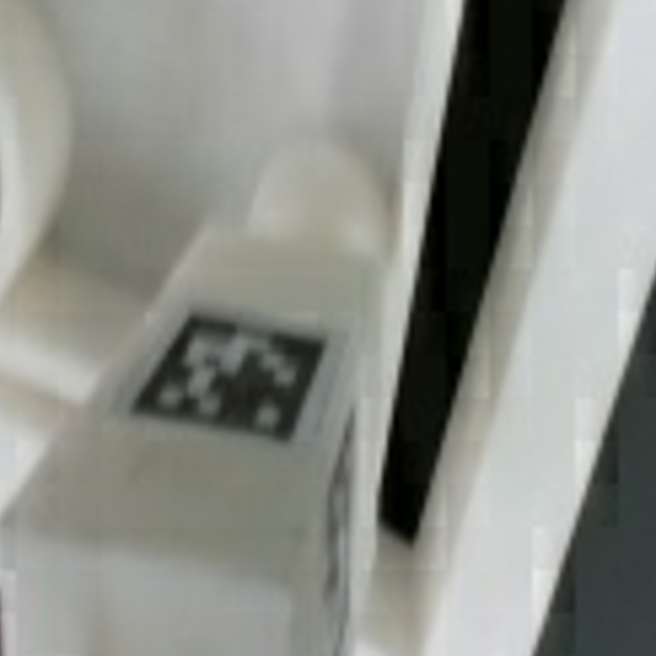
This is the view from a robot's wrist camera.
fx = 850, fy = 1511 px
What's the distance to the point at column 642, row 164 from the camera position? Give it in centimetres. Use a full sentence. The point at column 642, row 164 is at a depth of 14.6cm.
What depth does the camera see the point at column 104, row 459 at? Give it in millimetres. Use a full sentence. From the lens, the point at column 104, row 459 is about 97mm away.
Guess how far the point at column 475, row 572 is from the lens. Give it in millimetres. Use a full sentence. From the viewpoint of this photo, the point at column 475, row 572 is 164mm away.
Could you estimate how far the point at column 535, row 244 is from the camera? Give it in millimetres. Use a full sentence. The point at column 535, row 244 lies at roughly 155mm from the camera.
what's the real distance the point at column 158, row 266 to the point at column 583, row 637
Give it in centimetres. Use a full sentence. distance from the point at column 158, row 266 to the point at column 583, row 637 is roughly 10.9cm
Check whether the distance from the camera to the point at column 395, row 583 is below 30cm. yes
